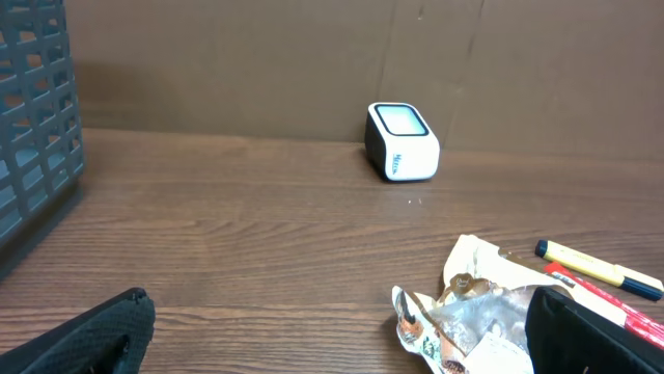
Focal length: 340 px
Compute the lateral displacement of the white barcode scanner from the center of the fingertips. Give it in inches. -> It's 3.8in right.
How far is the white barcode scanner in front of your fingers, counting only the gripper's forward direction, in inches? -> About 15.5in, forward only.
Need to know: does aligning with the yellow highlighter marker require a leftward move of the jaws? True or false? -> False.
